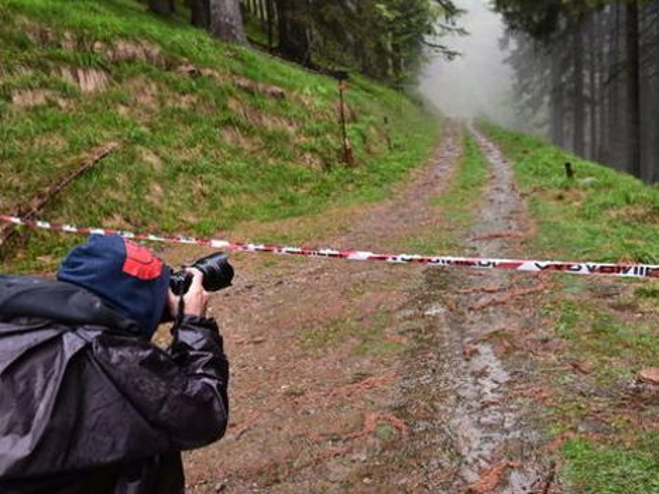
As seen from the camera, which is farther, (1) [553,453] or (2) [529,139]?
(2) [529,139]

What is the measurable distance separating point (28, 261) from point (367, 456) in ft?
19.8

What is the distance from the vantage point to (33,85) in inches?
415

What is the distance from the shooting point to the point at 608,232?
8.44 m

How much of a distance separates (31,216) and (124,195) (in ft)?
4.98

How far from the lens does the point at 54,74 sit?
437 inches

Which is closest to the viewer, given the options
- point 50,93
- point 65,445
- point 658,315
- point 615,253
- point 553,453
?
point 65,445

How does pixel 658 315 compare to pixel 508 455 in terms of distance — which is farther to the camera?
pixel 658 315

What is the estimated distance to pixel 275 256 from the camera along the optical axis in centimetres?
852

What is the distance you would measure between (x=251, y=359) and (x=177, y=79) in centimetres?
906

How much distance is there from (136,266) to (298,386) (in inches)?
124

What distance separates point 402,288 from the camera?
671 centimetres

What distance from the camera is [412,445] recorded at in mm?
3788

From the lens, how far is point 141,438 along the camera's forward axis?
69.2 inches

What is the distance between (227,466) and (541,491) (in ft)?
5.99

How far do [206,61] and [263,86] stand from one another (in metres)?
1.48

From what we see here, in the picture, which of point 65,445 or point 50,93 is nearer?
point 65,445

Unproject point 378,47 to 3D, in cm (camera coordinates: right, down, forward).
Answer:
(204, -826, 2627)

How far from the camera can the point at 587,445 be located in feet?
11.6

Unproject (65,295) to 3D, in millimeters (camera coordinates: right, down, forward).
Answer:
(-733, 135, 1744)

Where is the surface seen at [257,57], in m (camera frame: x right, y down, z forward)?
(-1.97, -5.18, 17.24)

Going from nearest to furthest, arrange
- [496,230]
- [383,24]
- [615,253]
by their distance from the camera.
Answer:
[615,253], [496,230], [383,24]

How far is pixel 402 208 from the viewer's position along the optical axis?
446 inches
